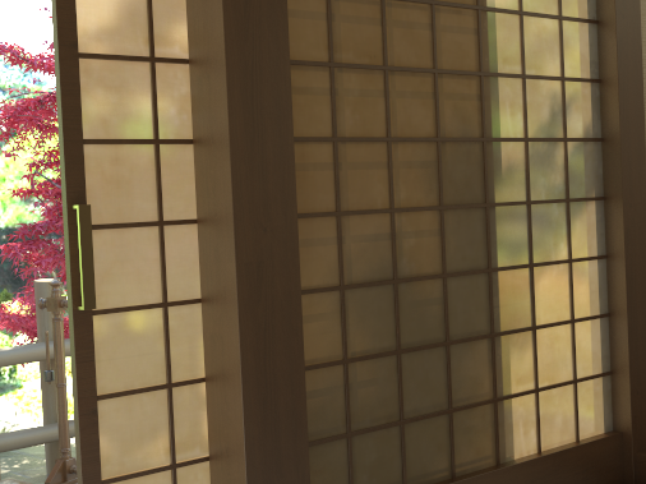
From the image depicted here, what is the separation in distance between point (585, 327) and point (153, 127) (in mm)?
2174

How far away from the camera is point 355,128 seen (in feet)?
12.7

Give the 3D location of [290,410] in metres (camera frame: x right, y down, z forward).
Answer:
(-0.10, 0.53, 3.55)

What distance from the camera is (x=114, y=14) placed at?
3.37m

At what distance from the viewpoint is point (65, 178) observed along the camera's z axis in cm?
325

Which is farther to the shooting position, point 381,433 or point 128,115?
point 381,433

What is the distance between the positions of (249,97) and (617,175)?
6.49ft

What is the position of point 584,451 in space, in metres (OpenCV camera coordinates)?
(1.07, 0.86, 4.64)

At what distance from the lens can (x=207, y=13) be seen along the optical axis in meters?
3.44

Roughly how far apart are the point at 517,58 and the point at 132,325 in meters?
1.95

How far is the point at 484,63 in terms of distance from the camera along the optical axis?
4.31 m

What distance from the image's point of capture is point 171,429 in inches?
138

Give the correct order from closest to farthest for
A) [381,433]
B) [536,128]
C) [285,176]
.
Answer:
[285,176] < [381,433] < [536,128]

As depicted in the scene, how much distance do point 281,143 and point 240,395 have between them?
785 mm

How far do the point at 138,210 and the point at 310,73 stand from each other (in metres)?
0.76

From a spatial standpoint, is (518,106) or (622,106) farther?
(622,106)

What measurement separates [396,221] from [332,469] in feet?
2.91

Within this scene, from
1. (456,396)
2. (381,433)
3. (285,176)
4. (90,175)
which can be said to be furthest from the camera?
(456,396)

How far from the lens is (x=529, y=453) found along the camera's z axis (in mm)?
4478

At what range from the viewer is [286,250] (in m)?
3.54

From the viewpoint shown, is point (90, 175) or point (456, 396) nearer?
point (90, 175)

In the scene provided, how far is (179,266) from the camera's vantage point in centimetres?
352

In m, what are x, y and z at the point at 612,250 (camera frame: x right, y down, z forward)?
(1.23, 0.04, 4.81)
